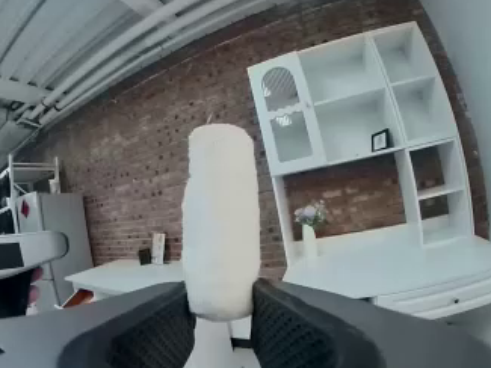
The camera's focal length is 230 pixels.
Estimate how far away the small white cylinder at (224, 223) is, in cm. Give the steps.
True span ≈ 3.6 cm
Edges: (182, 223), (259, 223)
Apparent span = 259 - 182 = 77 px
Distance = focal length * true span / apparent span = 230 * 3.6 / 77 = 10.8 cm
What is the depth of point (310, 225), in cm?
121.0
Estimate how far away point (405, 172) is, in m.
1.01
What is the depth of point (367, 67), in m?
1.14
